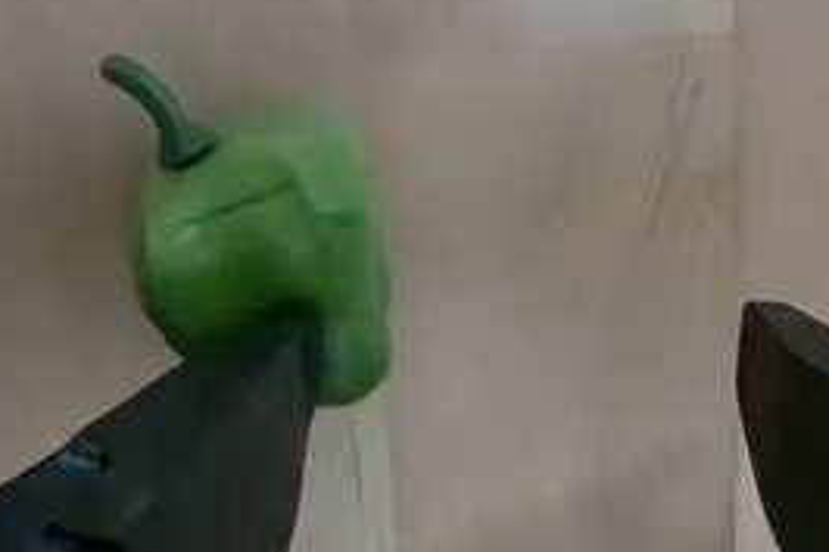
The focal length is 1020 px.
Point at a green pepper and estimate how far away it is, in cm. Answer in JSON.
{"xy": [260, 254], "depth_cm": 10.1}
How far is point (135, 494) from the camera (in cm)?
6.8
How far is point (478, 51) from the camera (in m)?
0.121
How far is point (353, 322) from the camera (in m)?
0.105
